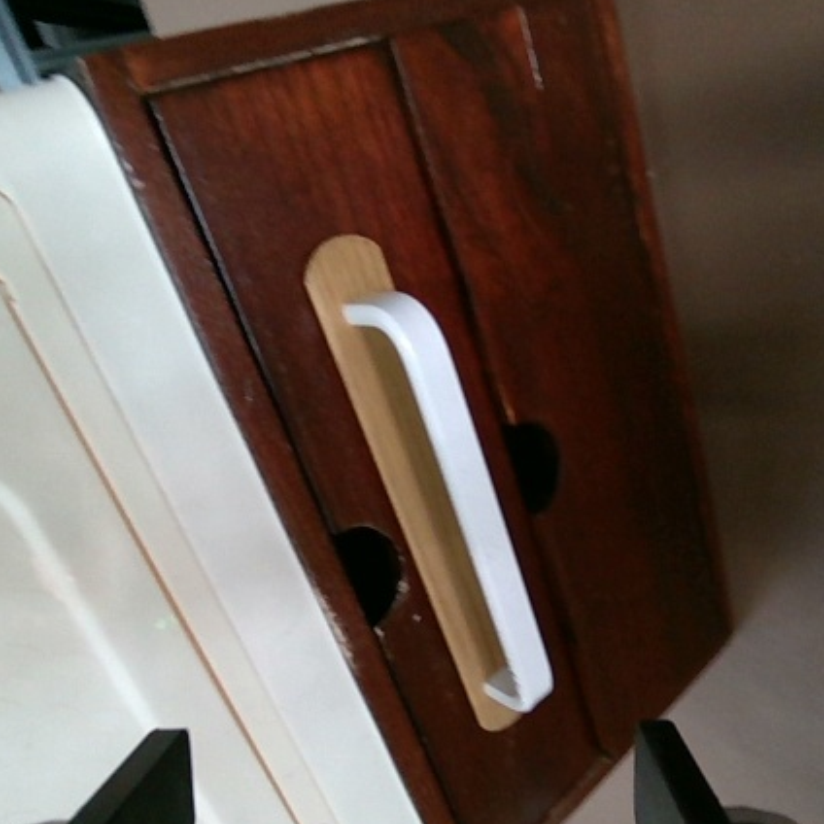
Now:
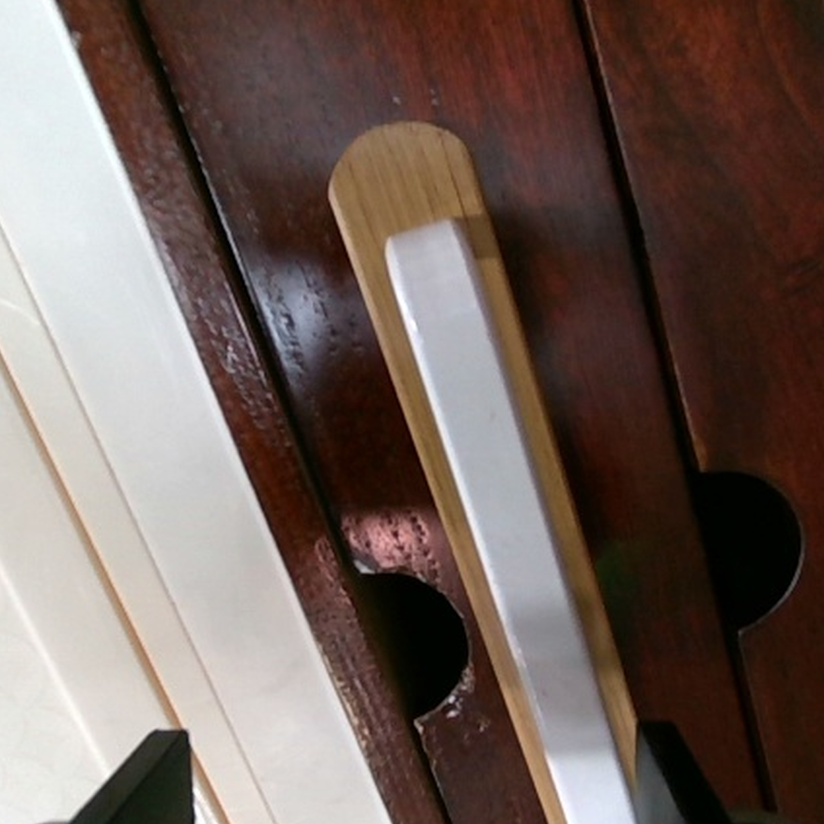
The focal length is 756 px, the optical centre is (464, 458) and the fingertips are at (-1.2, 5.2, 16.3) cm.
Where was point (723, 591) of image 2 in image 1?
[524, 494]
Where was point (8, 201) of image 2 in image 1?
[79, 298]
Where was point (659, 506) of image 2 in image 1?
[492, 449]
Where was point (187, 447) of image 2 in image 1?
[219, 466]
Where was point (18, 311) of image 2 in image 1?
[87, 380]
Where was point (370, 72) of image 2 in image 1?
[319, 205]
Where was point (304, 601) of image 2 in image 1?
[305, 565]
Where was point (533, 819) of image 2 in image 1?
[449, 673]
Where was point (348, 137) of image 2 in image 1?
[310, 244]
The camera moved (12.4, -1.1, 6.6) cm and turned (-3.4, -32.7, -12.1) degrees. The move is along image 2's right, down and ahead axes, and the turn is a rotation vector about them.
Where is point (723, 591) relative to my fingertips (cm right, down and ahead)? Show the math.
In image 1: (524, 494)
Lens distortion: small
Corrected for the turn = (524, 494) rotated by (3.4, 32.7, 12.1) degrees = (1027, 520)
Parallax in x = 1027 - 723 = 304 px
Pixels from centre = 1027 - 464 = 563 px
Depth = (focal length * move right - pixels from centre * move ahead) / parallax = (756 * 12.4 - 563 * 6.6) / 304 = (9374.4 - 3715.8) / 304 = 5658.6 / 304 = 18.6 cm
Right of the camera = (x - centre x) * depth / focal length = (723 - 464) * 18.6 / 756 = 6.4 cm
Down from the camera = (y - centre y) * depth / focal length = (591 - 458) * 18.6 / 756 = 3.3 cm
From the fingertips = (right, down, depth) - fingertips = (6.4, 3.3, 18.6) - (-1.2, 5.2, 16.3) = (7.6, -1.9, 2.3) cm
Would the fingertips close on that exact spot? no
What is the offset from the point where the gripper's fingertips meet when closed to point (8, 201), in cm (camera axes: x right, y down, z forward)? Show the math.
In image 1: (79, 298)
Lens distortion: small
Corrected for the turn = (79, 298) rotated by (3.4, 32.7, 12.1) degrees = (577, 240)
Parallax in x = 577 - 8 = 569 px
Pixels from centre = 577 - 464 = 113 px
Depth = (focal length * move right - pixels from centre * move ahead) / parallax = (756 * 12.4 - 113 * 6.6) / 569 = (9374.4 - 745.8) / 569 = 8628.6 / 569 = 15.2 cm
Right of the camera = (x - centre x) * depth / focal length = (8 - 464) * 15.2 / 756 = -9.2 cm
Down from the camera = (y - centre y) * depth / focal length = (201 - 458) * 15.2 / 756 = -5.2 cm
From the fingertips = (right, down, depth) - fingertips = (-9.2, -5.2, 15.2) - (-1.2, 5.2, 16.3) = (-8.0, -10.4, -1.1) cm
Would the fingertips close on that exact spot? no
